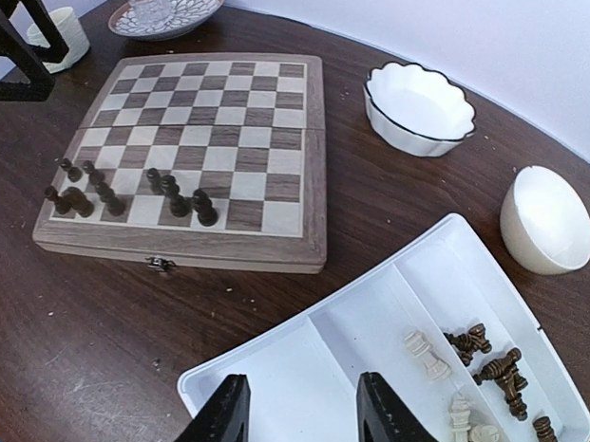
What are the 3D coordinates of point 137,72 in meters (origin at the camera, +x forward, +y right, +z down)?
(0.362, -0.210, -0.197)

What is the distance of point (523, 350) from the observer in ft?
0.76

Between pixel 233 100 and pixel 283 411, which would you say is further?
pixel 233 100

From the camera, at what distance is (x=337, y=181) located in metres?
0.32

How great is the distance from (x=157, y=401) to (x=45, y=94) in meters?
0.23

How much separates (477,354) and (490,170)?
0.746ft

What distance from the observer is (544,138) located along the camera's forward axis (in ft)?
1.30

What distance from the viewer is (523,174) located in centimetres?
27.0

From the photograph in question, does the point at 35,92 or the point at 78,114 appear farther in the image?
the point at 78,114

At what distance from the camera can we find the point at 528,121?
0.42m

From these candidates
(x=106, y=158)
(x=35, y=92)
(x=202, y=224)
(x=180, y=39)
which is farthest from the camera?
(x=180, y=39)

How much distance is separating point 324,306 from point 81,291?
223 millimetres

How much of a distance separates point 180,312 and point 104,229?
0.336ft

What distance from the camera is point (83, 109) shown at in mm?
363

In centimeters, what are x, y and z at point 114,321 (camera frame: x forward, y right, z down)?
(24.3, -15.8, 8.8)

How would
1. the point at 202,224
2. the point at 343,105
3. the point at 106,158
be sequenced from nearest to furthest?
the point at 202,224 < the point at 106,158 < the point at 343,105

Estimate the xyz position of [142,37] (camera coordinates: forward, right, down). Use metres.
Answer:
(0.412, -0.242, -0.289)

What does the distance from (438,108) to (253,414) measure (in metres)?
0.40

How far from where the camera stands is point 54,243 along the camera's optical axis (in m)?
0.25

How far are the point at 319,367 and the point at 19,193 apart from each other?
0.39 meters

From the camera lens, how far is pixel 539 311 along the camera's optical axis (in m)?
0.26

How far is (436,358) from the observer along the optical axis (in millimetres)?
231
